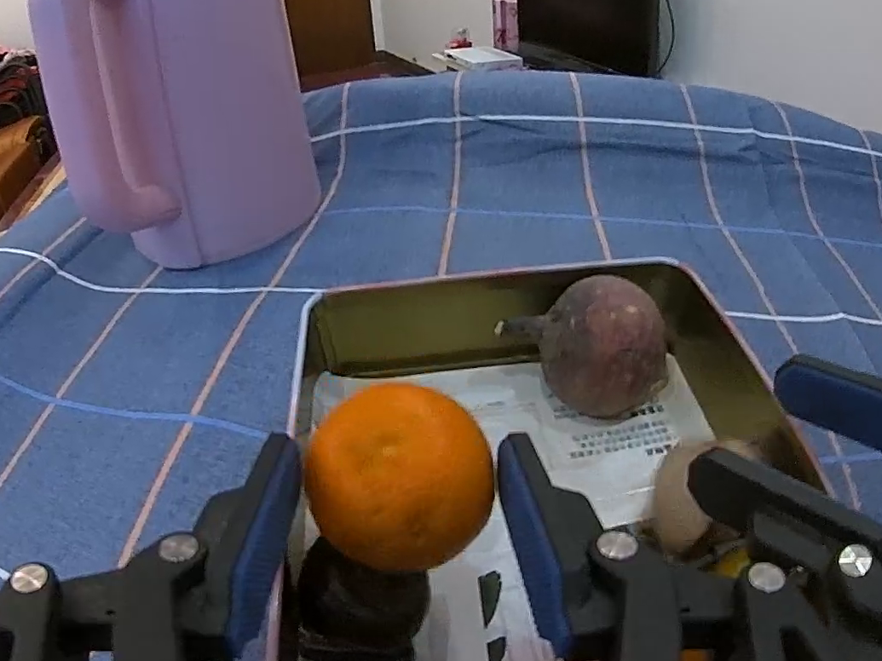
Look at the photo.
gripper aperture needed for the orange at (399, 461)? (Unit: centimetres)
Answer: 4.0 centimetres.
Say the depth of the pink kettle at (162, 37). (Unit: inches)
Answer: 8.7 inches.
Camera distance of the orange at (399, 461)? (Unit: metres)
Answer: 0.099 metres.
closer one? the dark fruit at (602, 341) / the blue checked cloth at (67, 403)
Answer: The dark fruit.
